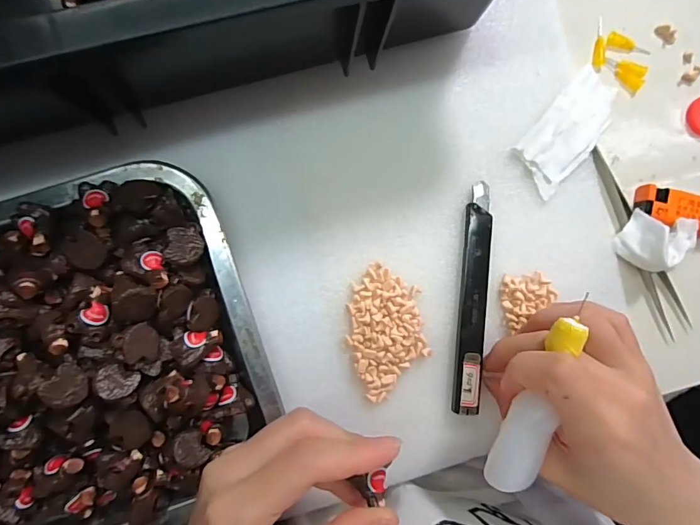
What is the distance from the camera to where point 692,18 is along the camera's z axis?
283mm

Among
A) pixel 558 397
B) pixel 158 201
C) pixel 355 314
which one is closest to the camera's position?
pixel 558 397

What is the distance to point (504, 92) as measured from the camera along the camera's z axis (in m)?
0.27

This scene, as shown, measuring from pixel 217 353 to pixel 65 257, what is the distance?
0.289 feet

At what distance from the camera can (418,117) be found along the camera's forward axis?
26.0 centimetres

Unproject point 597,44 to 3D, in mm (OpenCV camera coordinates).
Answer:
(157, -138, 275)

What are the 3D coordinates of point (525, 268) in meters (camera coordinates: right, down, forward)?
(0.107, 0.003, 0.264)

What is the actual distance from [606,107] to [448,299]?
0.517 feet

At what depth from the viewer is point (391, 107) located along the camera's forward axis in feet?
0.85

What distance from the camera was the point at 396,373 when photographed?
0.25m

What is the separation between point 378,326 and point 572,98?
0.599 feet

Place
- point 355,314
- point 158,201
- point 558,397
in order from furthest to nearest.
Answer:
1. point 355,314
2. point 158,201
3. point 558,397

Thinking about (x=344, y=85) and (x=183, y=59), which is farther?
(x=344, y=85)

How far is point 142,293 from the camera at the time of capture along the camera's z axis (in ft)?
0.68

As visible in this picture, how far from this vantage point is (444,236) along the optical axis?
26.1cm

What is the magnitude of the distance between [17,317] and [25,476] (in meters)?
0.08

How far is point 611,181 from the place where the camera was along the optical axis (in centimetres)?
26.9

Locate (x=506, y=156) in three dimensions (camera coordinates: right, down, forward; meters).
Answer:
(0.095, -0.064, 0.263)

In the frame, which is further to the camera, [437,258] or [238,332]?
[437,258]

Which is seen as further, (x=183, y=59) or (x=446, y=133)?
(x=446, y=133)

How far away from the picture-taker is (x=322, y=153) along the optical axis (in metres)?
0.25

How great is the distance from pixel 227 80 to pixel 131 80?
49 millimetres

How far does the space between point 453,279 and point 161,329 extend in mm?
166
